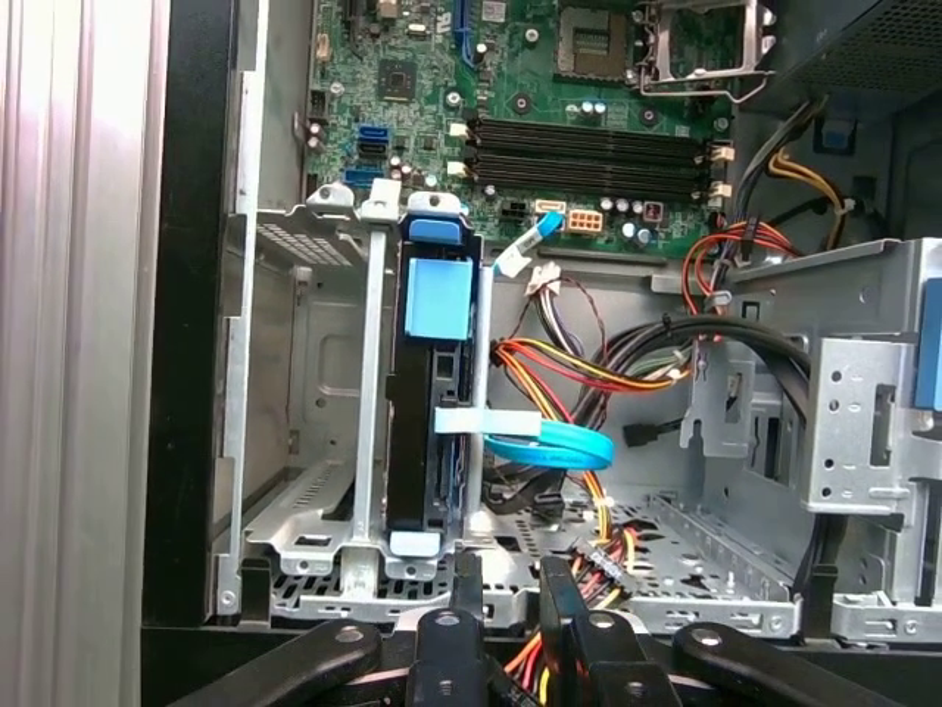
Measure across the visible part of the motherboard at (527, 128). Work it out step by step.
True span ≈ 24.2 cm
Endpoints: (309, 128), (729, 128)
Span in pixels = 729 - 309 = 420 px
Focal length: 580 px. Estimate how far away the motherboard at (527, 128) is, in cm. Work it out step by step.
Distance from the camera = focal length · true span / span in pixels = 580 · 24.2 / 420 = 33.4 cm
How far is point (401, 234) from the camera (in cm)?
20.0
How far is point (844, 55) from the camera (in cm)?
28.2
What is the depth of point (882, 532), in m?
0.21
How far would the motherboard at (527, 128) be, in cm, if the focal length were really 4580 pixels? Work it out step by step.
Distance from the camera = focal length · true span / span in pixels = 4580 · 24.2 / 420 = 263.9 cm
